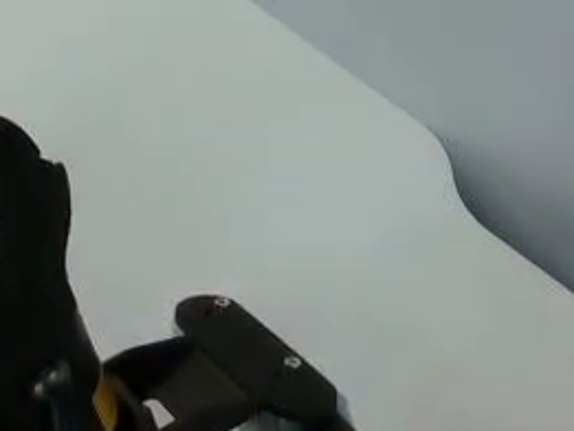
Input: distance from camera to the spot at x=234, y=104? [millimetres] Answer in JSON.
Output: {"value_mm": 707}
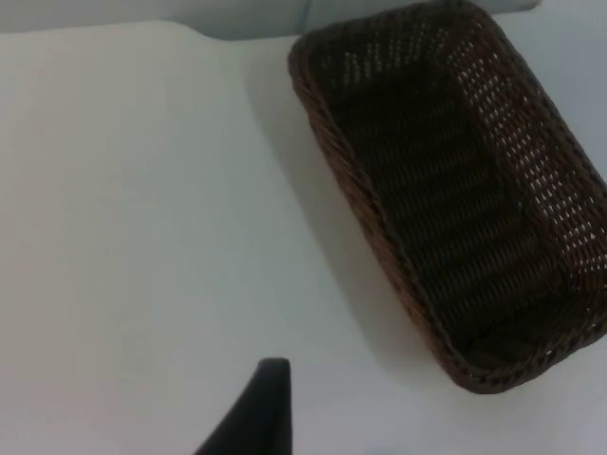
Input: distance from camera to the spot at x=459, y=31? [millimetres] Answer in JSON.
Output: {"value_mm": 502}
